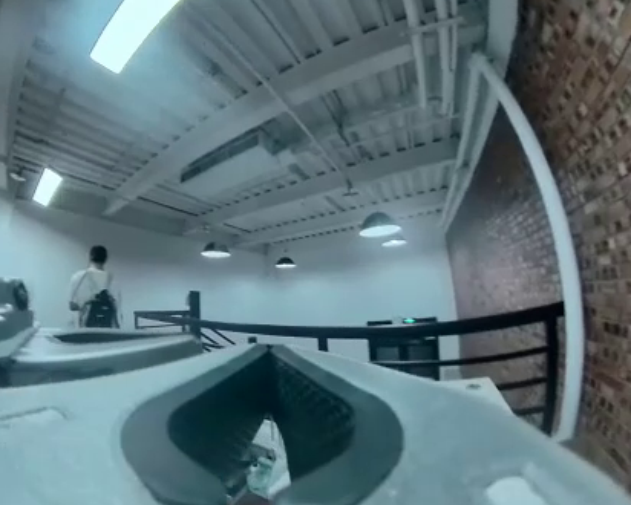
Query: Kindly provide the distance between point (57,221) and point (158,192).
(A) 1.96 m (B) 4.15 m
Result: (A) 1.96 m
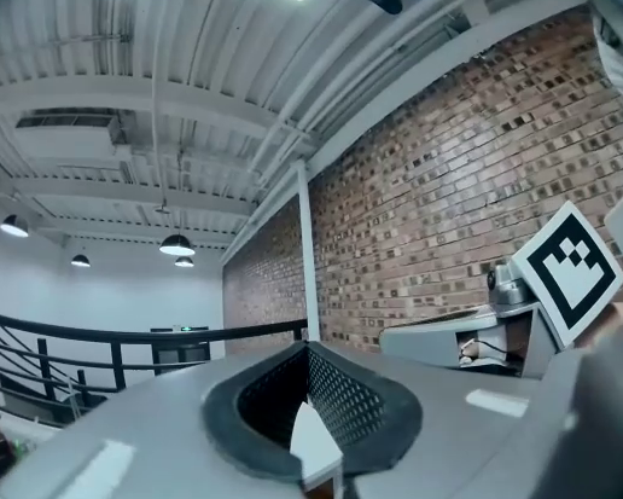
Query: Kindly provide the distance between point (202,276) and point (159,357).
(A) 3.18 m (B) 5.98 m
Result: (A) 3.18 m
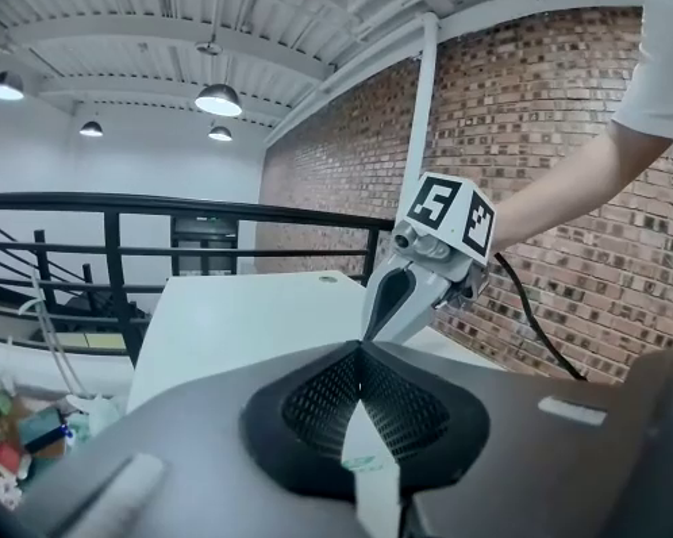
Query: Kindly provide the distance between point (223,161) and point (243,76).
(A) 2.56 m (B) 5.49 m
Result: (A) 2.56 m
